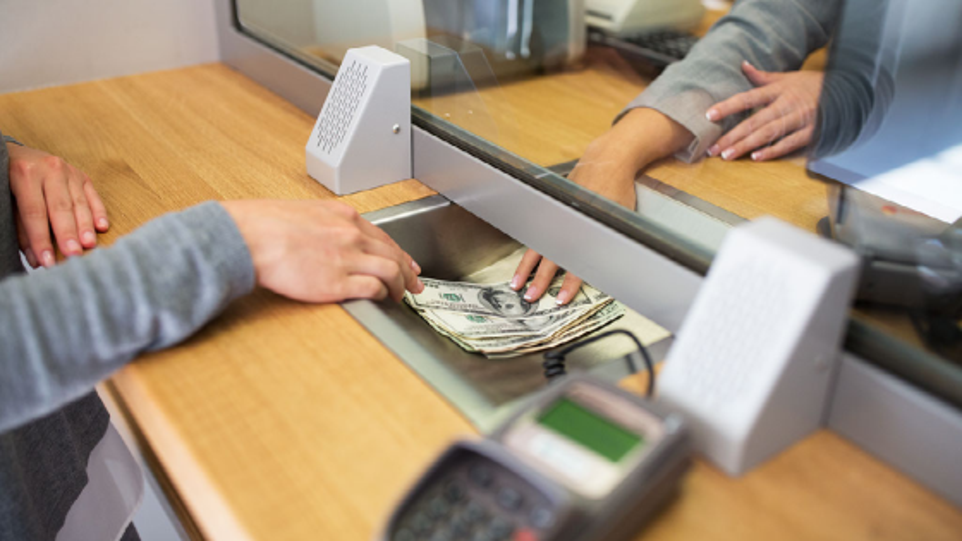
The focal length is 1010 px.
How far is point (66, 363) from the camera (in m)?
0.599
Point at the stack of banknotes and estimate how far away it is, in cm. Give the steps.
Pixel: (511, 316)
Edge pixels: (407, 303), (617, 318)
Span in the image = sqrt((617 - 407)^2 + (318 - 303)^2) = 211 px
Actual span ≈ 16.6 cm
Distance = focal length * actual span / span in the image = 1010 * 16.6 / 211 = 79.5 cm
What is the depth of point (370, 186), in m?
0.866
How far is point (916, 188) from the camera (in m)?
0.707
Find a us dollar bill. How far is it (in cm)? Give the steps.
Pixel: (499, 299)
Edge pixels: (406, 297), (610, 297)
Span in the image = 610 - 406 = 204 px
Actual span ≈ 16.7 cm
Distance = focal length * actual span / span in the image = 1010 * 16.7 / 204 = 82.7 cm
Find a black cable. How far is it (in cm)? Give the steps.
Pixel: (560, 354)
Edge pixels: (545, 358), (650, 359)
Span in the image = sqrt((650 - 545)^2 + (359 - 358)^2) = 105 px
Actual span ≈ 7.6 cm
Distance = focal length * actual span / span in the image = 1010 * 7.6 / 105 = 73.1 cm
